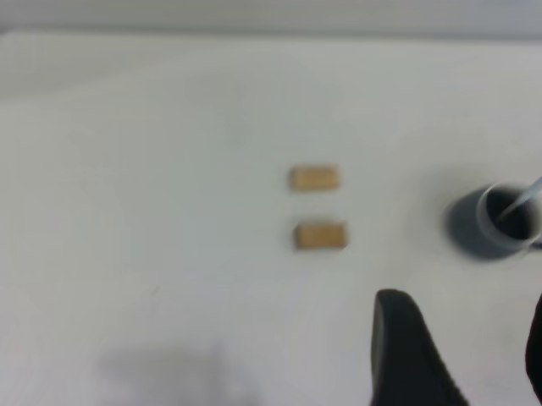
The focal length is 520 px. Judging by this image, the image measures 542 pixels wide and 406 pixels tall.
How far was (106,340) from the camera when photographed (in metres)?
0.59

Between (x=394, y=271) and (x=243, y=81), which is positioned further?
(x=243, y=81)

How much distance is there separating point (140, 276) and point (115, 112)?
0.22 m

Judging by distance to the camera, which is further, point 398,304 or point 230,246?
point 230,246

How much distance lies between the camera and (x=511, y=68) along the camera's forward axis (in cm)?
77.2

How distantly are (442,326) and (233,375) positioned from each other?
0.26 m

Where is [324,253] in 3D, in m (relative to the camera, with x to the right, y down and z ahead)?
(0.060, 0.056, 0.651)

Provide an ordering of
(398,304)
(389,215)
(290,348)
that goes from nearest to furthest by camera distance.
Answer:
(398,304), (290,348), (389,215)

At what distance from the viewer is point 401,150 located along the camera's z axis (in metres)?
0.71

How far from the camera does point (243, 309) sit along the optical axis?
0.62 metres

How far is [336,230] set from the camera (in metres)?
0.64

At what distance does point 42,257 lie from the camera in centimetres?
61.5

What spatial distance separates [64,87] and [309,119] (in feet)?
1.07

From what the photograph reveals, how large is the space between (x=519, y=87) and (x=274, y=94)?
0.36m

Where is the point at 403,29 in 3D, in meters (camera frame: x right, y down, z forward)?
(0.184, -0.261, 0.757)

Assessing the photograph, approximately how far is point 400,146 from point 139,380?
0.44 metres

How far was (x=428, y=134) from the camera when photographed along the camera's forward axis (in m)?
0.72

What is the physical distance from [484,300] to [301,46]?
0.42 metres

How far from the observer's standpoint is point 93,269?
61.7cm

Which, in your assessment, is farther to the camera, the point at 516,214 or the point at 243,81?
the point at 243,81

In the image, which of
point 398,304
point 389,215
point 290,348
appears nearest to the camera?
point 398,304

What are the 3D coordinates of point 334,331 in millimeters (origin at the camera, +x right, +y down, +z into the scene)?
(70, 147, 622)

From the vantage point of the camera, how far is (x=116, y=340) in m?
0.59
